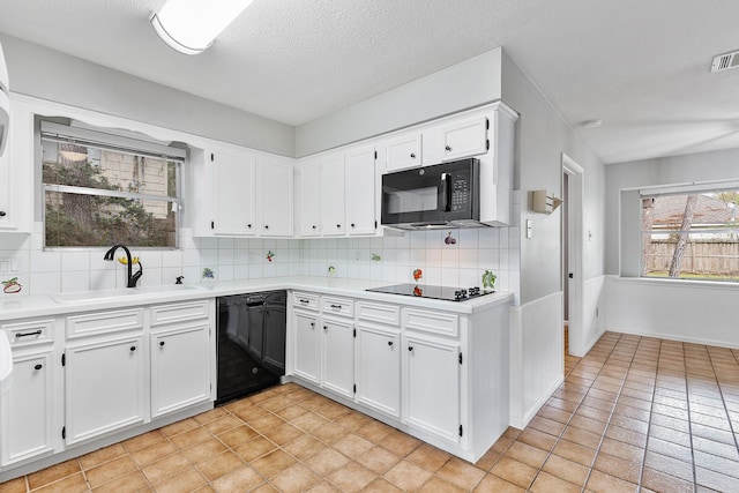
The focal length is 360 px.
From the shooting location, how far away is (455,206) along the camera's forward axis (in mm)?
2340

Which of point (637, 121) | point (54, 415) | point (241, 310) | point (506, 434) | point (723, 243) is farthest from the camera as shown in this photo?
point (723, 243)

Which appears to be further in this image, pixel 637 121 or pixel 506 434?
pixel 637 121

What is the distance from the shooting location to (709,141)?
4082 mm

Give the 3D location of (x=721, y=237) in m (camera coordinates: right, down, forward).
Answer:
(4.55, -0.12, 4.60)

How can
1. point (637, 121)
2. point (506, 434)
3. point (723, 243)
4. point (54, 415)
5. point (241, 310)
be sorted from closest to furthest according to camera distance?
point (54, 415)
point (506, 434)
point (241, 310)
point (637, 121)
point (723, 243)

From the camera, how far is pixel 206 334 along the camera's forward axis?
2.67 metres

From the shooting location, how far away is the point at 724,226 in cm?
457

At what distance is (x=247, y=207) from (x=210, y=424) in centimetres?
182

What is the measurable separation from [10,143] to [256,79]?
5.20 ft

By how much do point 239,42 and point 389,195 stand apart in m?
1.42

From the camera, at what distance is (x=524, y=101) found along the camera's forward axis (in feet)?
8.46

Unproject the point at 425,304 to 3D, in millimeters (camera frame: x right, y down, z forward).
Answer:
(351, 362, 2232)

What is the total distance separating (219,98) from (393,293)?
88.9 inches

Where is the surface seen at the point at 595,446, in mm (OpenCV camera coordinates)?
(1433, 1268, 2258)

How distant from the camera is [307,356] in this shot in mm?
3068

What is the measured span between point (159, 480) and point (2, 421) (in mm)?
862

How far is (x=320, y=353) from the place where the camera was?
2.95 metres

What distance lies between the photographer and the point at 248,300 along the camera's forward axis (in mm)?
2926

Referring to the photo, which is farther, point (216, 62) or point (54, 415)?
point (216, 62)

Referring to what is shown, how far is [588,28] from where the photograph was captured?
2.06 meters

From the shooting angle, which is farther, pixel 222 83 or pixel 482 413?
pixel 222 83

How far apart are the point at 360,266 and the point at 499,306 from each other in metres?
1.55
